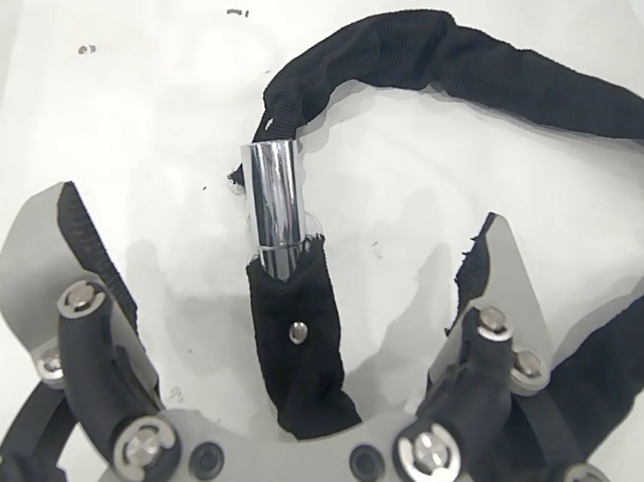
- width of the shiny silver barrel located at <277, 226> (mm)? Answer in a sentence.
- The physical width of the shiny silver barrel located at <277, 226> comes out to 18 mm.
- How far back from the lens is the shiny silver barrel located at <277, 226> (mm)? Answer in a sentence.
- From the viewpoint of this photo, the shiny silver barrel located at <277, 226> is 118 mm away.
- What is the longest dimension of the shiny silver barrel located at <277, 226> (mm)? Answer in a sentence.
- The longest measurement of the shiny silver barrel located at <277, 226> is around 43 mm.
